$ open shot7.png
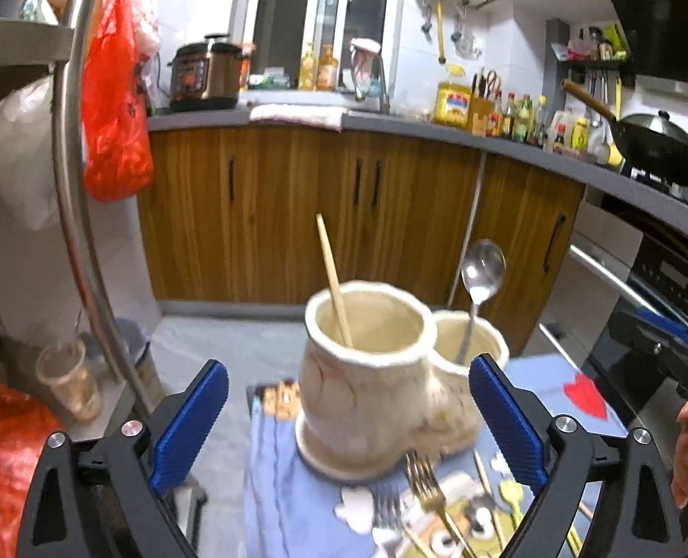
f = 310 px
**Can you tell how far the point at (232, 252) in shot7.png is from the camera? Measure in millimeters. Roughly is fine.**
Around 1037 millimeters.

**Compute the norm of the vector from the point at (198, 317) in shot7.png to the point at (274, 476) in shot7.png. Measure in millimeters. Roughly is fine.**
I'd say 1092 millimeters.

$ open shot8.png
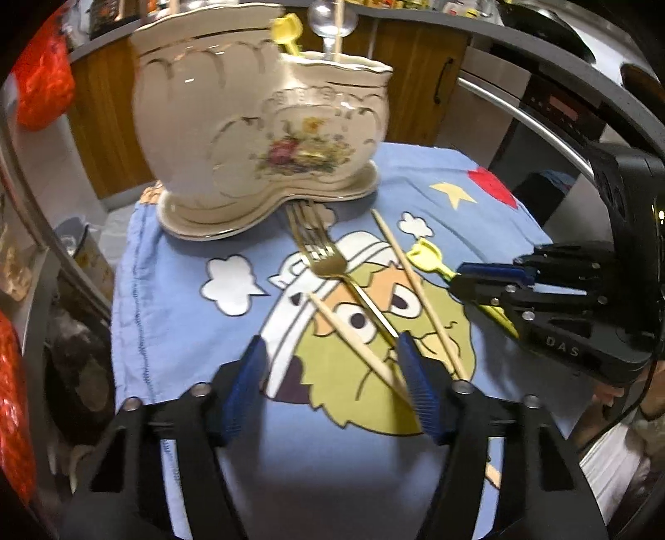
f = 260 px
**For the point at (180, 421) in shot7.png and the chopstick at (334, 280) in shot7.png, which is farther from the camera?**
The chopstick at (334, 280) in shot7.png is further away.

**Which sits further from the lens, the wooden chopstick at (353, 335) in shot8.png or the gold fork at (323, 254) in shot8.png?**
The gold fork is deeper.

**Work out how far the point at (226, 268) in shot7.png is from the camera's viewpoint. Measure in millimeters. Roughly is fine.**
That's 1067 millimeters.

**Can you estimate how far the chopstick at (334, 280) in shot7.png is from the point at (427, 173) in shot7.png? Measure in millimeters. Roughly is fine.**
875 millimeters

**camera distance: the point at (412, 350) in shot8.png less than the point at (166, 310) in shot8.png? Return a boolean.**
True

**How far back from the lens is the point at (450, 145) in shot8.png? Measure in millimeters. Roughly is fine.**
Looks like 566 millimeters.

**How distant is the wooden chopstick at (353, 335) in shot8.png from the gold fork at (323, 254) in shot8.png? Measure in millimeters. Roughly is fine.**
Estimated: 61 millimeters.

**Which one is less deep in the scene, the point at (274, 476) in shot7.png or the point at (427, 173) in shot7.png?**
The nearer one is the point at (274, 476) in shot7.png.

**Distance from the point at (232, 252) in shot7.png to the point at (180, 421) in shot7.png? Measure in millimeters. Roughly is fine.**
~1032 millimeters

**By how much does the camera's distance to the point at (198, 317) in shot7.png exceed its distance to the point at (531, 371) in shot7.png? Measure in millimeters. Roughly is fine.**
The point at (198, 317) in shot7.png is farther by 816 millimeters.

